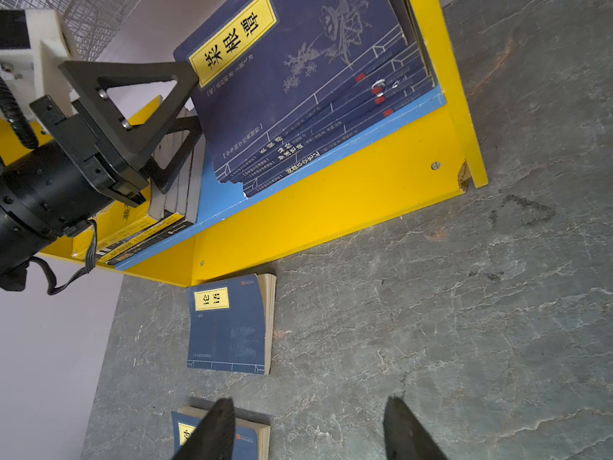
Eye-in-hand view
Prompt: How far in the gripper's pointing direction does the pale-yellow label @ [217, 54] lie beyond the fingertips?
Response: Roughly 22.1 centimetres.

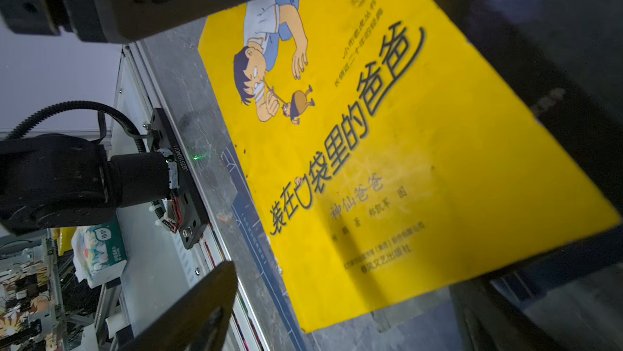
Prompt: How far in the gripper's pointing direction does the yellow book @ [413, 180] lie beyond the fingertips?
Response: Roughly 1.2 centimetres.

